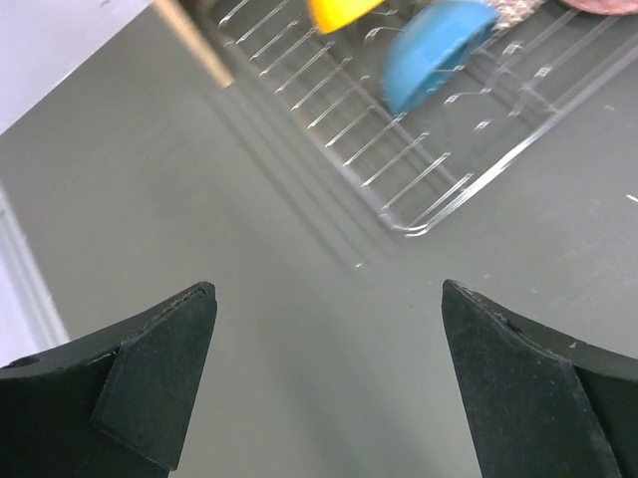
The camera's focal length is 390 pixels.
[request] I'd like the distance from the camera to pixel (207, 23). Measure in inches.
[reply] 19.9 inches
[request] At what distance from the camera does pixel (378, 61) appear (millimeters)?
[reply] 428 millimeters
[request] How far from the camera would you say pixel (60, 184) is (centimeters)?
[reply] 50.4 centimeters
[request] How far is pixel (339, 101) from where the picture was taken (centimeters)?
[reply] 42.9 centimeters
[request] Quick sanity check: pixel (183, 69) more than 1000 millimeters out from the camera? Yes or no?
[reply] no
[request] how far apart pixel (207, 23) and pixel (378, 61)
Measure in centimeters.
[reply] 24.1 centimeters
